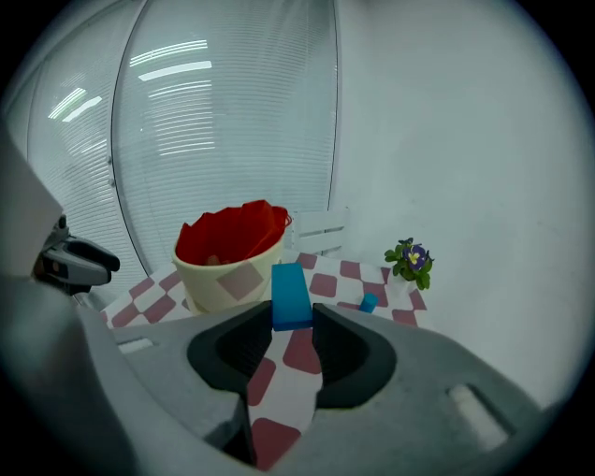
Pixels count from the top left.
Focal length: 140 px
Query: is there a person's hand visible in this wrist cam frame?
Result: No, no hand visible
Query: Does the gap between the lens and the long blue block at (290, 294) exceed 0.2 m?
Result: no
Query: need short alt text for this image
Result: Gripper over a checkered tabletop by a white wall
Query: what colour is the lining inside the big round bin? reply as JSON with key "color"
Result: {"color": "red"}
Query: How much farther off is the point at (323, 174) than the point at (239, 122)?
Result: 0.228 m
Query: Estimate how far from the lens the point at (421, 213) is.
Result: 0.541 m
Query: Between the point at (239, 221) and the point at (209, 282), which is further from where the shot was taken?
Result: the point at (239, 221)
